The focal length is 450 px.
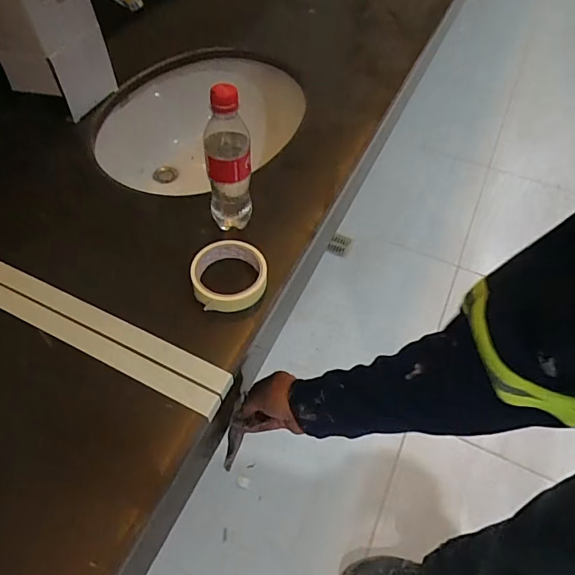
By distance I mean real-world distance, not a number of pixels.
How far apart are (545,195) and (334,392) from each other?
1781 mm

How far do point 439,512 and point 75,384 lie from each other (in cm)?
100.6

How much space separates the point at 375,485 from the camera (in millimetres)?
1200

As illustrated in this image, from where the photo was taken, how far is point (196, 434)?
471 millimetres

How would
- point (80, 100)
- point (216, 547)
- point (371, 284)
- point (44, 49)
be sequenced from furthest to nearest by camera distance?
point (371, 284) → point (216, 547) → point (80, 100) → point (44, 49)

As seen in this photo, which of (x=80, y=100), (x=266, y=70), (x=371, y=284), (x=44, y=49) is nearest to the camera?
(x=44, y=49)

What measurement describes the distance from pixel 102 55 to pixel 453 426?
73.8 centimetres

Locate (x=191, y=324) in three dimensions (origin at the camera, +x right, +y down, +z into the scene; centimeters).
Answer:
(-14.3, 5.5, 66.7)

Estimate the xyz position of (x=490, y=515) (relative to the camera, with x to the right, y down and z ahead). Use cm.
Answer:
(48.4, 54.4, 111.2)

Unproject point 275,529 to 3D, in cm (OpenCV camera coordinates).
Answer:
(-3.2, 60.6, 114.2)

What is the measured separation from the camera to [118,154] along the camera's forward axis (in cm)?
90.5

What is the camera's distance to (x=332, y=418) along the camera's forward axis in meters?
0.52

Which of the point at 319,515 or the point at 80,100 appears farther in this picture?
the point at 319,515

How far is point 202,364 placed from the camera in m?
0.49

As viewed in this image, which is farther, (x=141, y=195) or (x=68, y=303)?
(x=141, y=195)

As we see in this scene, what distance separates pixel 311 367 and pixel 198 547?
579 mm

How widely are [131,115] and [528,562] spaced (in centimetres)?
99.8

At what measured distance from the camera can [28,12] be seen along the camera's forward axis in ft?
1.91

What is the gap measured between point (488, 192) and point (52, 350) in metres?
1.84

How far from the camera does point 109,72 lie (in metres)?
0.74

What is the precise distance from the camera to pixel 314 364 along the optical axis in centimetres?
143.5

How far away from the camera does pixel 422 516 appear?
3.761ft

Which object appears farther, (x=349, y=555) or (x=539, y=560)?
(x=349, y=555)
